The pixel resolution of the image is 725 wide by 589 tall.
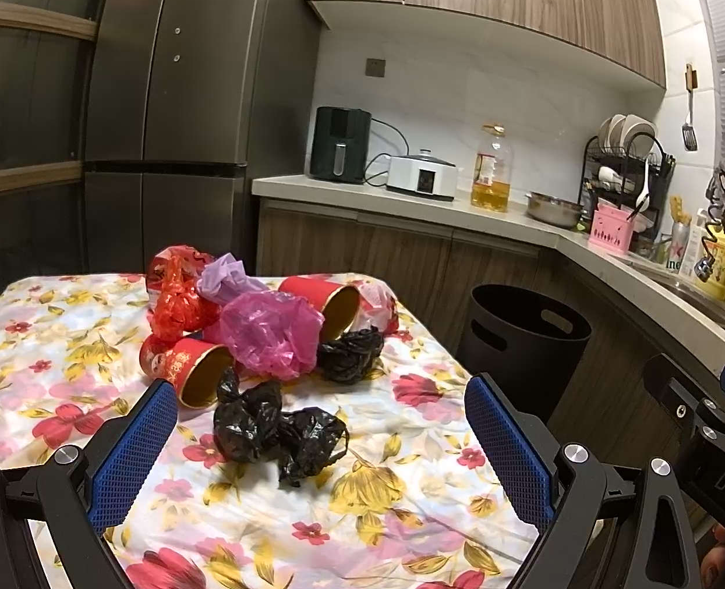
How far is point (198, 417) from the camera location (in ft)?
0.97

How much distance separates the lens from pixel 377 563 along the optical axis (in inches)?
8.42

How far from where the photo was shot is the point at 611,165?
117.1 cm

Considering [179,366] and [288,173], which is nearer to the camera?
[179,366]

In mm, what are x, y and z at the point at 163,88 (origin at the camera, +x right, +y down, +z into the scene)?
(-601, -647, 839)

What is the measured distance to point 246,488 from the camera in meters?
0.24

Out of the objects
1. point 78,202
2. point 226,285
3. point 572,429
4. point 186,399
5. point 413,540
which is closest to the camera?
point 413,540

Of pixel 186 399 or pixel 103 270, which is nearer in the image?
pixel 186 399

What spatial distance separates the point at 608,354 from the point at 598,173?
986mm

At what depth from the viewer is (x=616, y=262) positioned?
69.0 centimetres

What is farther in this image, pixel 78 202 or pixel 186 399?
pixel 78 202

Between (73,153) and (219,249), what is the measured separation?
82.6 centimetres

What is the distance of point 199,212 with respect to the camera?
38.24 inches

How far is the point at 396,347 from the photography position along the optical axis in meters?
0.53

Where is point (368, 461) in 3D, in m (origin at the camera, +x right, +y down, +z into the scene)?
(0.009, 0.159, 0.311)

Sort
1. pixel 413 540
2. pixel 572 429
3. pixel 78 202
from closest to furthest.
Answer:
1. pixel 413 540
2. pixel 572 429
3. pixel 78 202

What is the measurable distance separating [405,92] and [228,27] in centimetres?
86.3

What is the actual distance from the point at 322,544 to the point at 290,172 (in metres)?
1.35

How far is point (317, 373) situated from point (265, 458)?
14.0cm

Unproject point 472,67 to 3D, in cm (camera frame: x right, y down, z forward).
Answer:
(52.7, -100.7, 130.6)

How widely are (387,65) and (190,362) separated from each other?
1545 millimetres

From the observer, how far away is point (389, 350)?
506mm

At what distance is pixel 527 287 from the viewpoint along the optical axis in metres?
1.06
